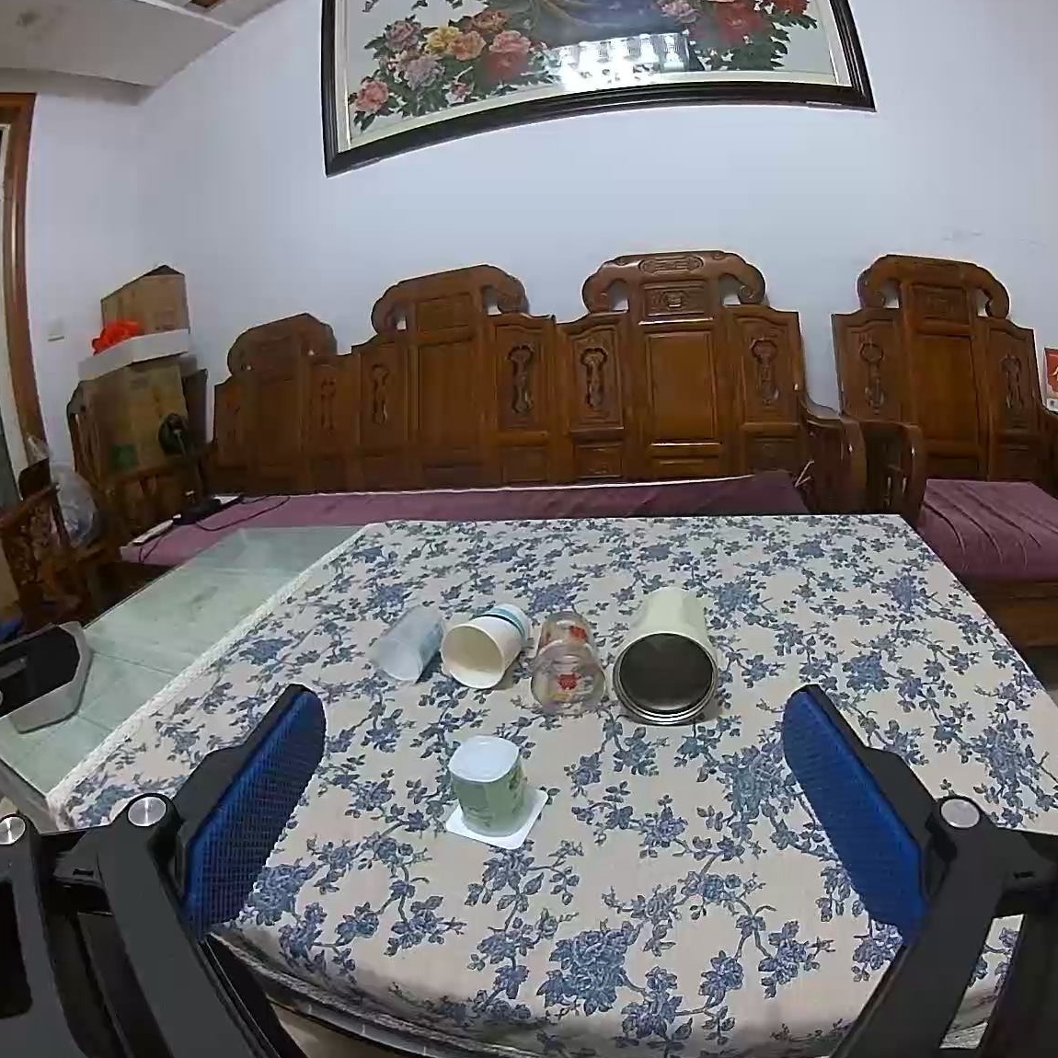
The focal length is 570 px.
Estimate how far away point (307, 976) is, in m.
0.275
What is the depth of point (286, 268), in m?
1.789
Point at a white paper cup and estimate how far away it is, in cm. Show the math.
Position in the image: (482, 647)
Endpoints: (457, 680), (509, 604)
Apparent size = √((509 - 457)² + (680 - 604)²) = 92 px
Actual size ≈ 9.7 cm
Depth = focal length × actual size / apparent size = 570 × 9.7 / 92 = 60.1 cm
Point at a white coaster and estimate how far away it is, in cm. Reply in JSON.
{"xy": [456, 825], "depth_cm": 38.6}
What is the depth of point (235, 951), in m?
0.292
